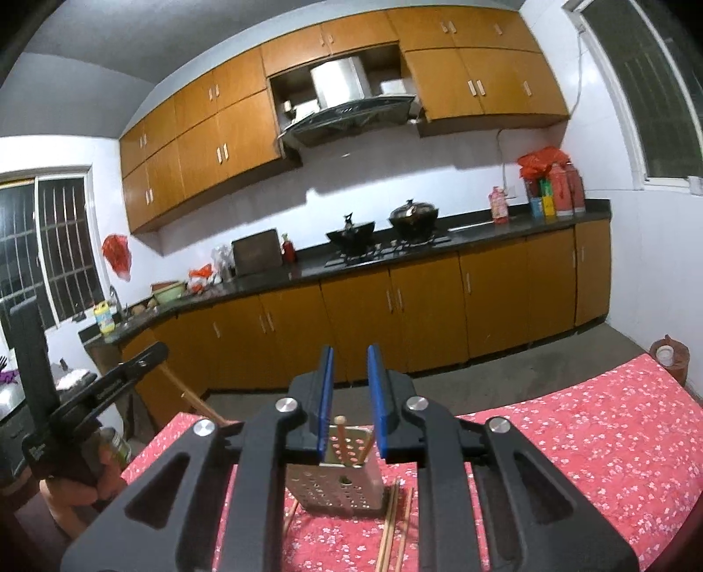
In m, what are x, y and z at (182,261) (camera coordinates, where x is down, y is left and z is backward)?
(-0.239, 1.574, -2.177)

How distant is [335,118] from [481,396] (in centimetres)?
172.8

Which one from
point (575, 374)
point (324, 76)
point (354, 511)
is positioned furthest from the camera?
point (324, 76)

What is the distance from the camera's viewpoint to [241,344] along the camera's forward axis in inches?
64.01

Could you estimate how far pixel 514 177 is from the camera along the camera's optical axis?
64.38 inches

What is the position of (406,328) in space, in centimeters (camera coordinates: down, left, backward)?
(23.0, -31.0, -145.9)

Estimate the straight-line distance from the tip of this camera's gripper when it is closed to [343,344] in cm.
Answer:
143.2

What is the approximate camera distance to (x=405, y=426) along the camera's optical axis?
0.071m

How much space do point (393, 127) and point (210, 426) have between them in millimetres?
2031

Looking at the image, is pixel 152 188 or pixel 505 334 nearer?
pixel 505 334

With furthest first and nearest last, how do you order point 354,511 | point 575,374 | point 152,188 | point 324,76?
point 152,188, point 324,76, point 575,374, point 354,511

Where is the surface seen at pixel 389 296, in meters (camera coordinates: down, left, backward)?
(0.049, -0.206, -1.418)

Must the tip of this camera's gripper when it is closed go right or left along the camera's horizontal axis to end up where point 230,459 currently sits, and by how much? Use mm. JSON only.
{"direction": "left", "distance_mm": 35}

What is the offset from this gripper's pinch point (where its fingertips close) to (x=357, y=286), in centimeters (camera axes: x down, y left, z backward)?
(-4.1, -3.5, -129.5)

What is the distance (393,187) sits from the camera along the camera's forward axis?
1.796m

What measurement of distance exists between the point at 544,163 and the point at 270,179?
2.019 meters

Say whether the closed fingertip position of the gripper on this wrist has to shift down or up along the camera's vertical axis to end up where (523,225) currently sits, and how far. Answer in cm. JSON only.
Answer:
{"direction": "up", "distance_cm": 39.2}

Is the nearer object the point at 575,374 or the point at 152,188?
the point at 575,374

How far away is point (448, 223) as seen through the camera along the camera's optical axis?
70.68 inches

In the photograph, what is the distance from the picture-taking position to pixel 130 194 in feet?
5.516

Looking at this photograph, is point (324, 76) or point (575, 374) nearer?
point (575, 374)

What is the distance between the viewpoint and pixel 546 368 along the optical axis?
119.9 centimetres

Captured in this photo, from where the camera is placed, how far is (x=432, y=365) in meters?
1.508

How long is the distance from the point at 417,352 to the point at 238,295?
3.641 ft

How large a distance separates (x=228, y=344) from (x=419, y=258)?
4.301 ft

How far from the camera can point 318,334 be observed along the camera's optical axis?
153.0cm

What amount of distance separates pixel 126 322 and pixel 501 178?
3.008 m
